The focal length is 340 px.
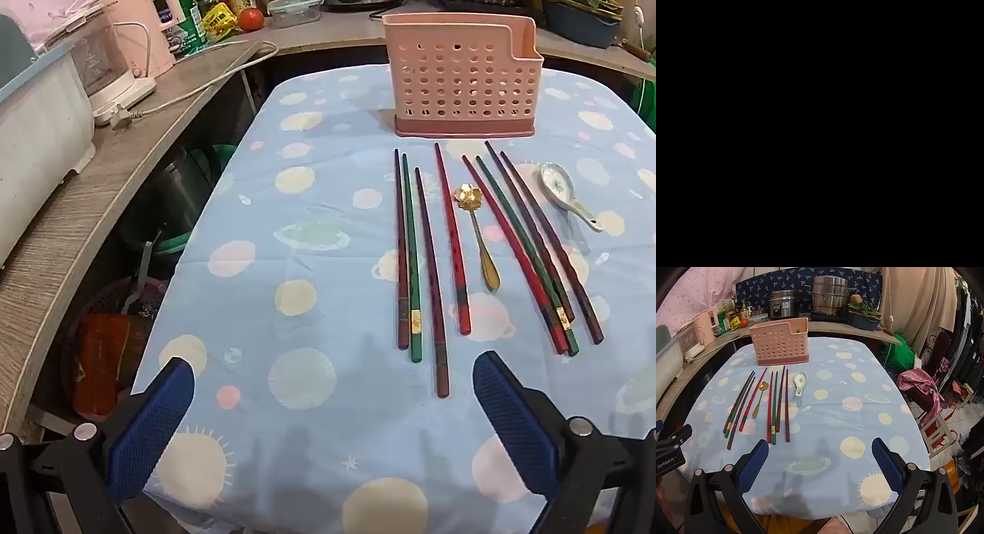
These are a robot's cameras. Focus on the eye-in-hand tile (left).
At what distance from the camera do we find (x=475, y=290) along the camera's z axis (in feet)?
0.819

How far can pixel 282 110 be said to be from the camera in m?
0.499

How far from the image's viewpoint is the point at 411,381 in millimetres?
218

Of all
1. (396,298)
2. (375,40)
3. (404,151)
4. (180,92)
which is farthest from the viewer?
(375,40)

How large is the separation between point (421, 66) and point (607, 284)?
0.944ft

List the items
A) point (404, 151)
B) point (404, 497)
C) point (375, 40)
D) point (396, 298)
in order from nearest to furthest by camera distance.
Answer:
point (404, 497) → point (396, 298) → point (404, 151) → point (375, 40)

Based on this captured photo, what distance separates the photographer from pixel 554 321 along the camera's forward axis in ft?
0.700

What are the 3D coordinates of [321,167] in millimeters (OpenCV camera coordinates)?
(-7, -112, 377)

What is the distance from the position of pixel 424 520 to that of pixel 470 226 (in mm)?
241

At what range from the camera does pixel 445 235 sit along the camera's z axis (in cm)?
28.8

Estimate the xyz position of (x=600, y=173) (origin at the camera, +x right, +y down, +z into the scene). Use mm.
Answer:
(319, -107, 296)

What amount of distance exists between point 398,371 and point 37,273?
359 millimetres

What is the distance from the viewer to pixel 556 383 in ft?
0.625

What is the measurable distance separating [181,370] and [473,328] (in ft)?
0.662

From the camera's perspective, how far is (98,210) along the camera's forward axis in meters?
0.301

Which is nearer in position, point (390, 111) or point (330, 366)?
point (330, 366)

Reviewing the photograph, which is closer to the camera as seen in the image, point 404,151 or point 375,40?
point 404,151

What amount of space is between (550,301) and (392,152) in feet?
0.788

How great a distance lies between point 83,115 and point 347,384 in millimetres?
459

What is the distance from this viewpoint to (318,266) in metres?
0.293

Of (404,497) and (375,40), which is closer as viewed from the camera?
(404,497)

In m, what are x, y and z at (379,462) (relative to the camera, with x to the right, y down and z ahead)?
(0.032, 0.123, 0.189)

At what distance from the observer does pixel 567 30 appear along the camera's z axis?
0.533 m
